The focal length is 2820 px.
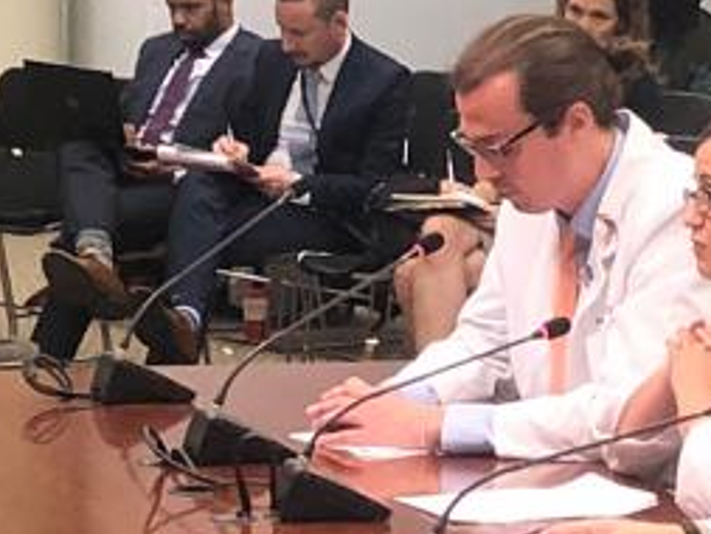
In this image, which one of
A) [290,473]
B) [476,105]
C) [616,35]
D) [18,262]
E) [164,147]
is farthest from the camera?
[18,262]

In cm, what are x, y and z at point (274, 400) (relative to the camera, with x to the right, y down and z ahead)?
(-12, 19, 411)

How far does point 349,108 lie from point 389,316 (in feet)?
3.01

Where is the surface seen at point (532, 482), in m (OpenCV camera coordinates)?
(0.22, 0.27, 3.50)

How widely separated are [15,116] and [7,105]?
0.05 m

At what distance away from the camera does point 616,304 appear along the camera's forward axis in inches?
154

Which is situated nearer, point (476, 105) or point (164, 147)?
point (476, 105)

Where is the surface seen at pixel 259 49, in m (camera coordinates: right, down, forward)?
(-0.28, -0.64, 8.28)

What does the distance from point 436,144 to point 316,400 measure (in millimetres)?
4099

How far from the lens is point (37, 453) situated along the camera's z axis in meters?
3.66

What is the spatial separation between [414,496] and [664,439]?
340mm

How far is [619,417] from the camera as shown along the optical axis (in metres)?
3.63

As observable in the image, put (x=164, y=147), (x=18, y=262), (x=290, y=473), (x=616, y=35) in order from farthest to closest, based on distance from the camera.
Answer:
1. (x=18, y=262)
2. (x=164, y=147)
3. (x=616, y=35)
4. (x=290, y=473)

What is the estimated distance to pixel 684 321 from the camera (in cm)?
383

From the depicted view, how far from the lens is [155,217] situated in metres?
8.32

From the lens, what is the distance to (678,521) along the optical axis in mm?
3207

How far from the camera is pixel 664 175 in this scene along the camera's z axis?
3935 mm

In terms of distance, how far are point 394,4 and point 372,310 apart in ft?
11.1

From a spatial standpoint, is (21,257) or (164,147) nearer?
(164,147)

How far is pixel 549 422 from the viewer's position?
3723 millimetres

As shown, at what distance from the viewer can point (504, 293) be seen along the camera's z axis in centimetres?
437

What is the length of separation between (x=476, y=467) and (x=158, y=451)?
412 millimetres

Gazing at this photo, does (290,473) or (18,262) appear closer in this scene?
(290,473)
